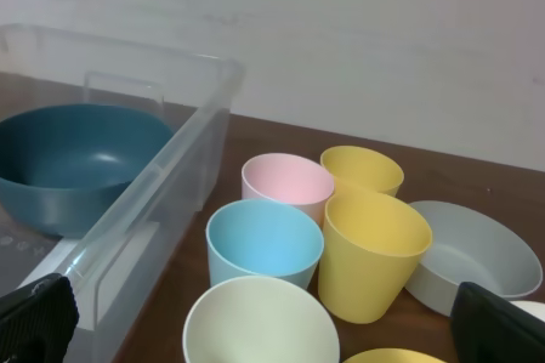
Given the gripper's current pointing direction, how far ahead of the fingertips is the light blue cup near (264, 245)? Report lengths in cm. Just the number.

17.5

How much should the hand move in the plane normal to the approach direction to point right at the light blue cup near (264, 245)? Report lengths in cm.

right: 0.4 / down: 10.7

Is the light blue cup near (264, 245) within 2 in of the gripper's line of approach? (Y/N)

N

